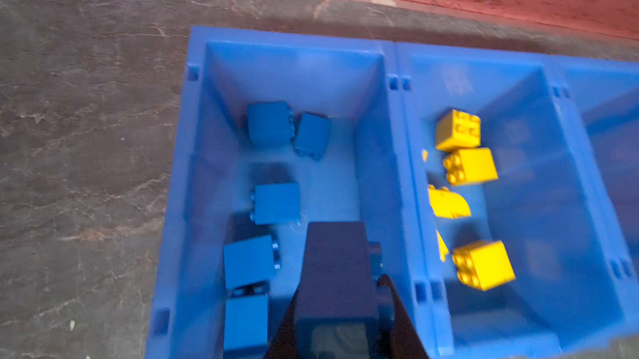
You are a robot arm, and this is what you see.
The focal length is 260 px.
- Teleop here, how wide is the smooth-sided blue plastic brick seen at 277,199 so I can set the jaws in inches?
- Roughly 1.6 inches
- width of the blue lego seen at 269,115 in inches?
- Roughly 1.7 inches
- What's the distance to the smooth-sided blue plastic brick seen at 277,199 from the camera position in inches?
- Roughly 9.1 inches
